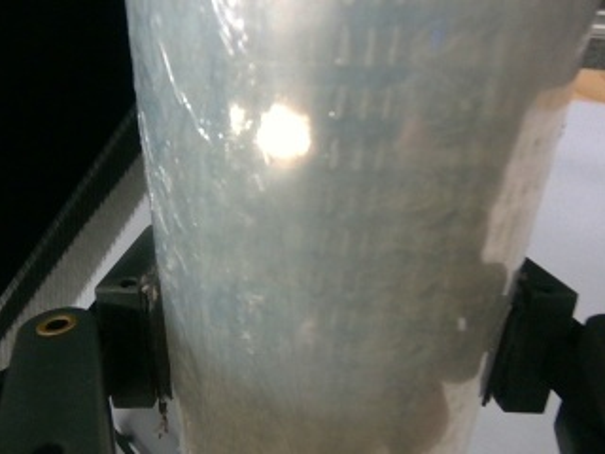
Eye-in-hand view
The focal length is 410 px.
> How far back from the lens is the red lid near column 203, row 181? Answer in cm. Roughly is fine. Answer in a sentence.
I can't see the red lid here.
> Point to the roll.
column 326, row 190
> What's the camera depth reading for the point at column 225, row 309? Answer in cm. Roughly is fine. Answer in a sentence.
The distance between the camera and the point at column 225, row 309 comes out to 6 centimeters.
